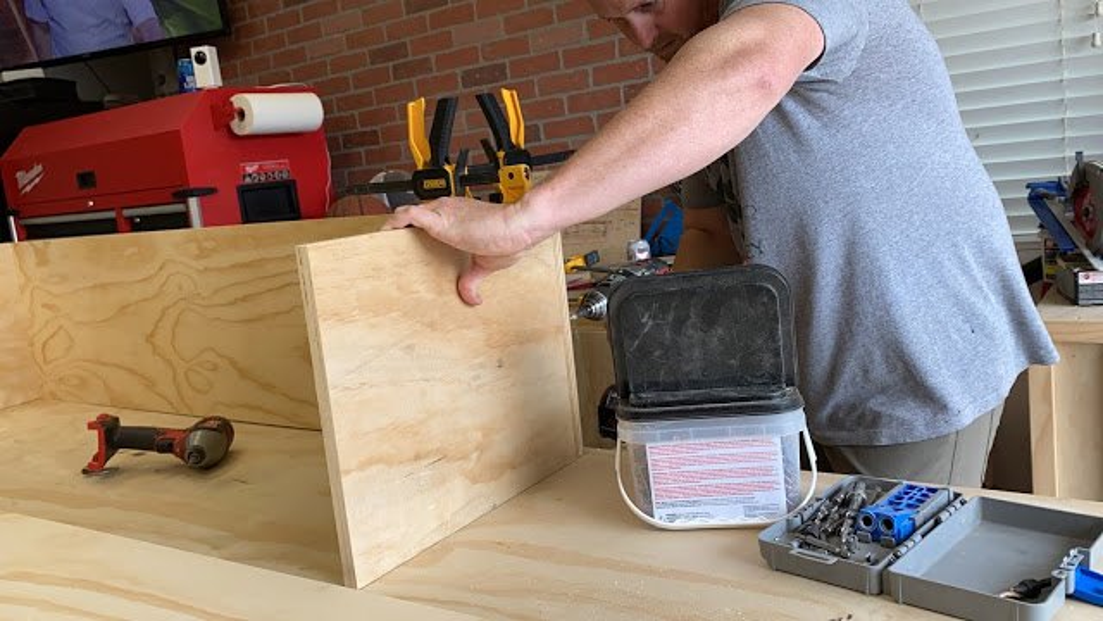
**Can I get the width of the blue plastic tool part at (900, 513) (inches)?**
1.9 in.

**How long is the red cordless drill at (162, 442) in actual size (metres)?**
0.190 m.

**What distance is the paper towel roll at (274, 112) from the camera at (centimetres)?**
393.1 cm.

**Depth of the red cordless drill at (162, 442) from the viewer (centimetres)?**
211.2 cm.

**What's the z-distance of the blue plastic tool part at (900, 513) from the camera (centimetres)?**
145.6 cm.

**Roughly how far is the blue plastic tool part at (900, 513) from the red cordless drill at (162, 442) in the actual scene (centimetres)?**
111.6 cm.

